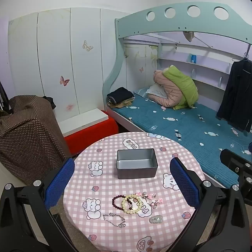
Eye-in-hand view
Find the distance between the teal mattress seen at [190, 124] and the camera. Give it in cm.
118.5 centimetres

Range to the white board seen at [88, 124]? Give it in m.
1.323 metres

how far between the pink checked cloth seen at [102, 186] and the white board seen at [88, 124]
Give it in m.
1.023 metres

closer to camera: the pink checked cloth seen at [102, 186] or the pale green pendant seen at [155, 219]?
the pale green pendant

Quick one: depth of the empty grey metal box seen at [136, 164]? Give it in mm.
474 millimetres

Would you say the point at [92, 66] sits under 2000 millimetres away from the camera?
yes

